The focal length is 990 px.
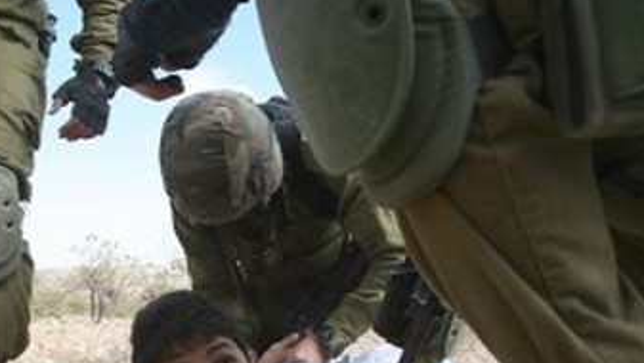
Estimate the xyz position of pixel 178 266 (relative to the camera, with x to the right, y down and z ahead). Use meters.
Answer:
(-1.78, 1.06, 12.24)

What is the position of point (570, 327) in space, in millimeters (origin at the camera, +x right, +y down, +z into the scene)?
(255, 150, 1027)

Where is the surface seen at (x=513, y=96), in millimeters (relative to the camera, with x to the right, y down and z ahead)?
(194, -86, 1023)

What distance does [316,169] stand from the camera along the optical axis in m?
3.00

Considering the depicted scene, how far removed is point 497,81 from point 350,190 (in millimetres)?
1850

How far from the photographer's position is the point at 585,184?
109cm

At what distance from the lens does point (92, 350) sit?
17.2 ft

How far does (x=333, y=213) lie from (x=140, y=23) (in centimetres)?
184

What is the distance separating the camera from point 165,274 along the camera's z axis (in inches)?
481

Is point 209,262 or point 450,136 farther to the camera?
point 209,262

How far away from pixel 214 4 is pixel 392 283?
127 centimetres

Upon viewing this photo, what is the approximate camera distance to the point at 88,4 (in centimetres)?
258

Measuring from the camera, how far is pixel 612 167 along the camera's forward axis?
3.86ft

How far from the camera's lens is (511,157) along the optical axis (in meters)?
1.03

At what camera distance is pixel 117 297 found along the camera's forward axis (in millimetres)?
10542

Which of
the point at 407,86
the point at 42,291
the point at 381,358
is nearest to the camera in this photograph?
the point at 407,86

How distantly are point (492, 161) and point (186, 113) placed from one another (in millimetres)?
1879

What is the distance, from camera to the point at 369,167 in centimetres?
107

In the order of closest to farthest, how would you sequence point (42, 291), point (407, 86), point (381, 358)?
point (407, 86) < point (381, 358) < point (42, 291)

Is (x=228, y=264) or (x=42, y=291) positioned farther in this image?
(x=42, y=291)

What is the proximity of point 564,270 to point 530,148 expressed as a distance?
5.2 inches

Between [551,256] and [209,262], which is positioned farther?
[209,262]

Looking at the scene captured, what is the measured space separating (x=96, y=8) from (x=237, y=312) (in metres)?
1.09
